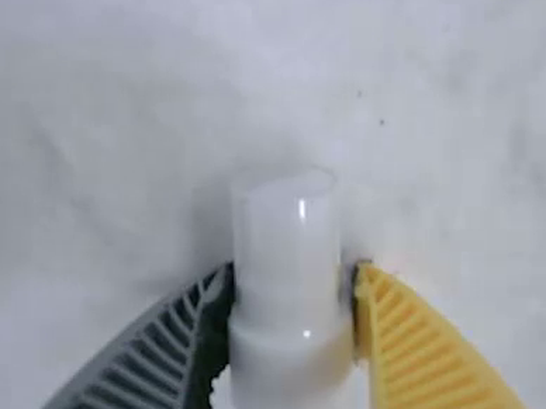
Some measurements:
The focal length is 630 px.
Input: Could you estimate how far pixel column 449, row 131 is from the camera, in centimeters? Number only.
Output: 12.1
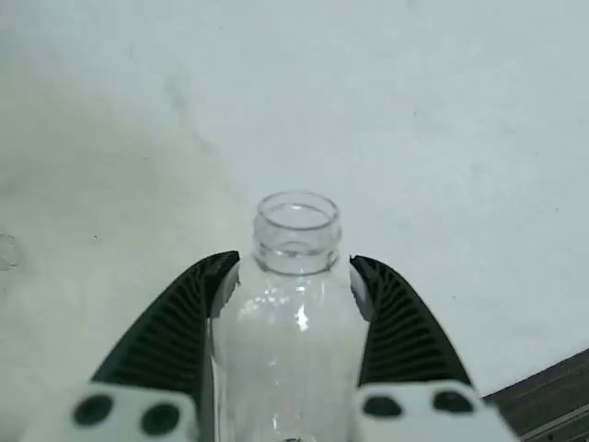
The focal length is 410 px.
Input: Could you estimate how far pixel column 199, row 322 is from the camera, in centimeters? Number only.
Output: 10.2
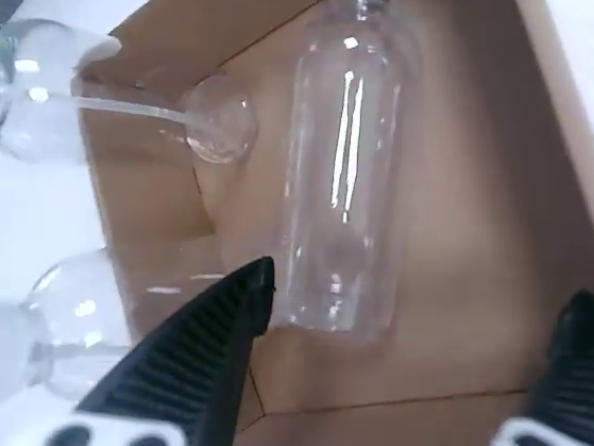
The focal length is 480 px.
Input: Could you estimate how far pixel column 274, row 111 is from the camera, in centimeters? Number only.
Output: 21.6
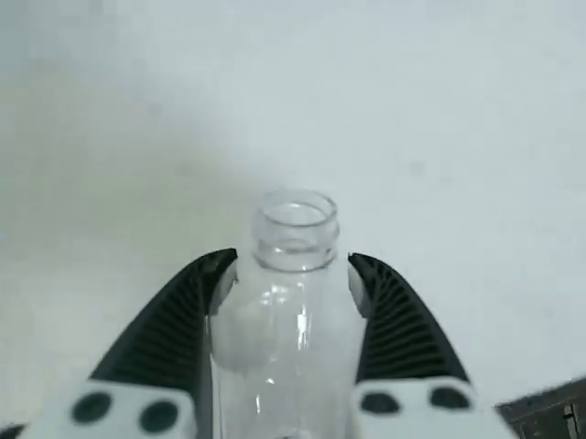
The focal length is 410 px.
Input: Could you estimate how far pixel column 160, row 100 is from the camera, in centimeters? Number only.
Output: 14.2
